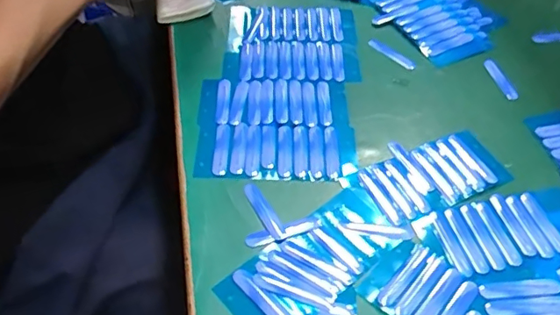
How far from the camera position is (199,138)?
1.326ft

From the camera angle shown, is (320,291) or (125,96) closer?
(320,291)

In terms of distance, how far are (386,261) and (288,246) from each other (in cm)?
6.4

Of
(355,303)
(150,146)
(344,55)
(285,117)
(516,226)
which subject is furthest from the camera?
(150,146)

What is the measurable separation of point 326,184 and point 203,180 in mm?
88

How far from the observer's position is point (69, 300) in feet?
1.74

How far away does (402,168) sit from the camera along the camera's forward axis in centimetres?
38.7

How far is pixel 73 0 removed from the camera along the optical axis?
1.378ft

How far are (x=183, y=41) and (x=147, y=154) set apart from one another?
13.0 cm

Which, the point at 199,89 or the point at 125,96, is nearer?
the point at 199,89

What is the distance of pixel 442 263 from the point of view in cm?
33.6

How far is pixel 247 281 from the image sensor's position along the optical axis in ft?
1.05

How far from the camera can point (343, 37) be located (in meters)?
0.50

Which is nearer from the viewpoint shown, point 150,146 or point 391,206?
point 391,206

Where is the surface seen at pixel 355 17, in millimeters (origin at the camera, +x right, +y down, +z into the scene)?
(74, -139, 520)

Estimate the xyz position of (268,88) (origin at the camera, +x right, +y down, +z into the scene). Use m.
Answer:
(-0.010, -0.058, 0.443)

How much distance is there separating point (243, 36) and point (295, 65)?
63mm

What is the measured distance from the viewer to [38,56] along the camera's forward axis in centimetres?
40.8

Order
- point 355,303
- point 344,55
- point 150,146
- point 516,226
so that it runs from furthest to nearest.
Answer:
point 150,146
point 344,55
point 516,226
point 355,303

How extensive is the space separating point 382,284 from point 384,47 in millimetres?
248

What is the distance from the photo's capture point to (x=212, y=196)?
36.8 cm

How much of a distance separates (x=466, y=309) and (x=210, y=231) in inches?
6.62

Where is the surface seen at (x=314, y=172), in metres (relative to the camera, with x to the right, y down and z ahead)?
(0.026, 0.011, 0.386)
